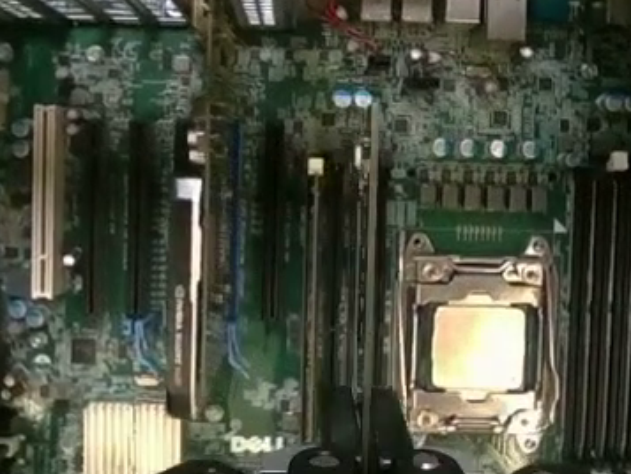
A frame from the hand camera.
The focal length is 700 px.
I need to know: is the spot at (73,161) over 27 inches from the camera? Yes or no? No.
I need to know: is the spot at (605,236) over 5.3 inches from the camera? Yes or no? Yes.
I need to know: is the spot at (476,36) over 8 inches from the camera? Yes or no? Yes.
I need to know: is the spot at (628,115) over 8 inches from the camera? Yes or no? Yes.
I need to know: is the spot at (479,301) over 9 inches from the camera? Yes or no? Yes.
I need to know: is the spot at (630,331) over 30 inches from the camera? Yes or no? No.
